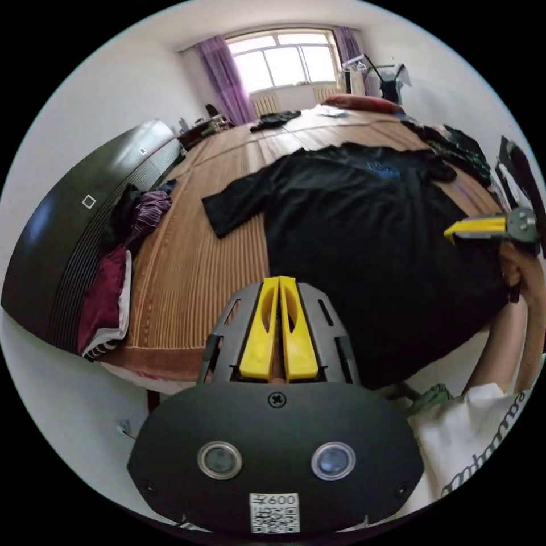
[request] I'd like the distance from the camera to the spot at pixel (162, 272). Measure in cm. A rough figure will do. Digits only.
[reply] 44
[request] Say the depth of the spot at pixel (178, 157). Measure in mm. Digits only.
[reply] 1370
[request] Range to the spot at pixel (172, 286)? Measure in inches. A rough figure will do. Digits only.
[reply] 16
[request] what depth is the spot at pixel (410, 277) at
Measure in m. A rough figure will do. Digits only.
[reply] 0.26
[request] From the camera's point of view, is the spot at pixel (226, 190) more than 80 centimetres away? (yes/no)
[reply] no
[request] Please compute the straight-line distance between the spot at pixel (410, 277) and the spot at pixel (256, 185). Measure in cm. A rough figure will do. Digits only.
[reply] 55
